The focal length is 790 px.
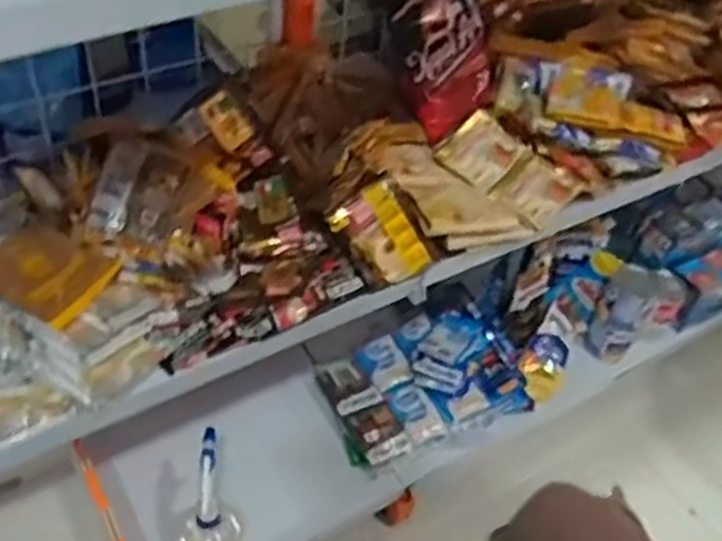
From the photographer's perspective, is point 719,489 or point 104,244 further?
point 719,489

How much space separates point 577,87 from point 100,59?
64.2cm

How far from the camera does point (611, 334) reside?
1.283 m

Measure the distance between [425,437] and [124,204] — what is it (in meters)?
0.627

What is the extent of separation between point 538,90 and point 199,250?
514 millimetres

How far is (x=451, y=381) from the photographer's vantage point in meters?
1.202

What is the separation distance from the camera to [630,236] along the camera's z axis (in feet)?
4.446

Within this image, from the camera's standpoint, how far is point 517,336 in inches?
49.41

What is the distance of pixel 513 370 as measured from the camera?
4.095 feet

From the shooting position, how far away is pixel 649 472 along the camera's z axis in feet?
4.170

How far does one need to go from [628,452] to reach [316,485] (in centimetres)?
50.2

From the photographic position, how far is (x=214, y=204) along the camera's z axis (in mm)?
828

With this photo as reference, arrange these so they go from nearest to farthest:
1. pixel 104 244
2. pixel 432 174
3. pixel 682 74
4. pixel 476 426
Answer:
pixel 104 244 → pixel 432 174 → pixel 682 74 → pixel 476 426

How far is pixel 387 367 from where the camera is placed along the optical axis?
125.9cm

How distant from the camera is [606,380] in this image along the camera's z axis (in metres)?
1.285

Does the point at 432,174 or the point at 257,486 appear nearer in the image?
the point at 432,174

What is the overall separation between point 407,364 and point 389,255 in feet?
1.441

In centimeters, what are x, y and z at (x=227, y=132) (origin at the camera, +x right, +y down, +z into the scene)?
(-14.9, -15.4, 86.9)

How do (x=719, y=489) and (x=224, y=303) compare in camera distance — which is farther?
(x=719, y=489)

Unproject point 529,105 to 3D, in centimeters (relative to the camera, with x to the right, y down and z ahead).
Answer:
(21.8, -21.6, 103.8)

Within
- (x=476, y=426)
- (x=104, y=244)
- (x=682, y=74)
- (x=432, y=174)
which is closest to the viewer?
(x=104, y=244)

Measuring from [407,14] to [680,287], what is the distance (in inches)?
27.10

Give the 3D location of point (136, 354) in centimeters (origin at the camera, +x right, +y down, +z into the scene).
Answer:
(-21.6, 8.1, 74.6)
